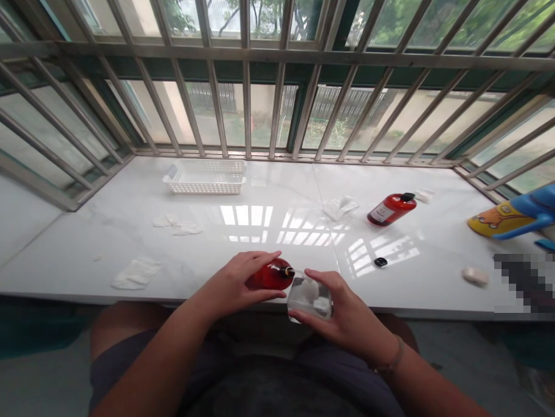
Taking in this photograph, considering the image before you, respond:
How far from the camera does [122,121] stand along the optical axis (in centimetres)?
66.7

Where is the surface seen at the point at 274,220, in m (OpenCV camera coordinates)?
(-0.027, 0.123, 1.501)

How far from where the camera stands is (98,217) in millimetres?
525

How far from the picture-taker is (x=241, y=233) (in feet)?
5.190

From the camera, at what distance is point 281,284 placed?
344 mm

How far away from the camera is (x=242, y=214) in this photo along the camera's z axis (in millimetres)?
1287

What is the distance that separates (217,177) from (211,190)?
0.106 metres

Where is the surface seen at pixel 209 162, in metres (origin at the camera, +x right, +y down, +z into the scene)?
(-0.257, -0.227, 0.675)

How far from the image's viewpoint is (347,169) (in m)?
0.860

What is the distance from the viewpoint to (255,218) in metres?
1.298

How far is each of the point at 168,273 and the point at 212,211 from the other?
2.851 ft

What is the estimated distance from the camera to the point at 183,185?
59.2 centimetres

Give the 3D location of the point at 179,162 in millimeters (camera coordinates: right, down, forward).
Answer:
(-369, -225, 666)

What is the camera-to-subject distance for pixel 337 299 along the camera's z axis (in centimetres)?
28.6
